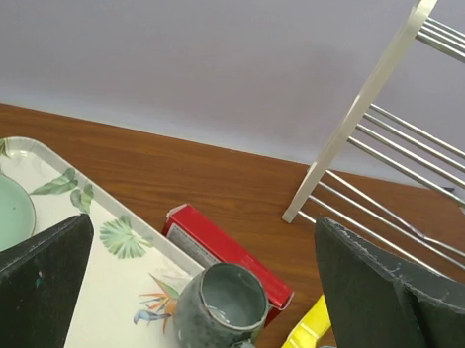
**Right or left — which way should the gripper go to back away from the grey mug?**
left

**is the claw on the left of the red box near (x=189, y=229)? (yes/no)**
No.

